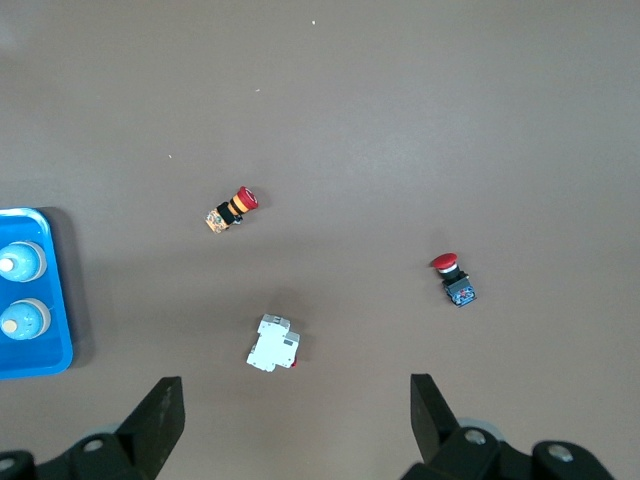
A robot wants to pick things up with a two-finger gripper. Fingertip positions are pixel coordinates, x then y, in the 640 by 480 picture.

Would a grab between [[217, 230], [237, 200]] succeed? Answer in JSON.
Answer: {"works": false, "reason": "finger_hits_object"}

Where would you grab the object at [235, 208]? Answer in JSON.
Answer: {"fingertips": [[222, 196], [245, 226]]}

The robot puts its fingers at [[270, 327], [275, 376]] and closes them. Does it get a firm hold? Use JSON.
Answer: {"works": false, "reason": "finger_hits_object"}

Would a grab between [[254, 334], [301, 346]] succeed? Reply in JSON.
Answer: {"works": true}

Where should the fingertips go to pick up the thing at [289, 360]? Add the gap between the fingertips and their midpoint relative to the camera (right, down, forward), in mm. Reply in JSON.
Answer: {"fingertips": [[253, 333], [303, 350]], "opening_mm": 84, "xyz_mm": [-70, 160, 616]}

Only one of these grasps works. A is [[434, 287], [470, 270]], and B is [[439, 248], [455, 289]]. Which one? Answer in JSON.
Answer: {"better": "A", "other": "finger_hits_object"}

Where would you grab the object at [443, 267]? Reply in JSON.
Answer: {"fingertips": [[434, 285], [469, 270]]}

